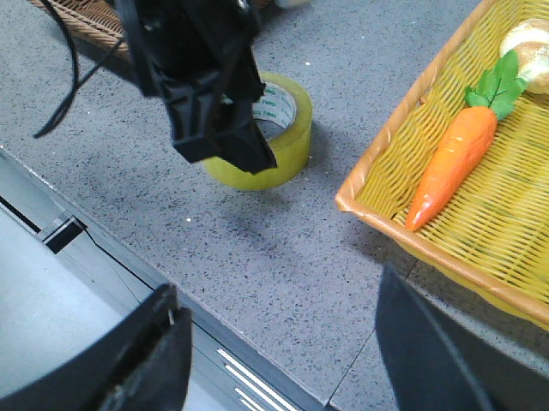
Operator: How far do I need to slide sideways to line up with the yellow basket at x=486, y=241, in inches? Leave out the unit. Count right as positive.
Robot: 6.6
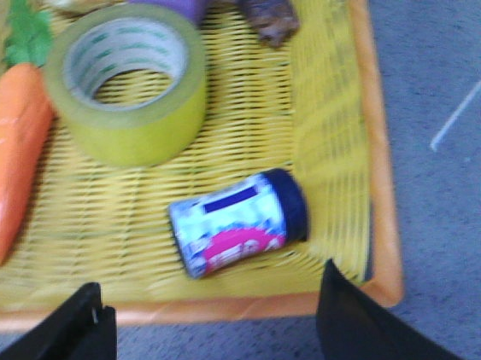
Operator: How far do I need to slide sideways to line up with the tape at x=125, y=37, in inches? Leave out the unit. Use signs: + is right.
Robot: -2.6
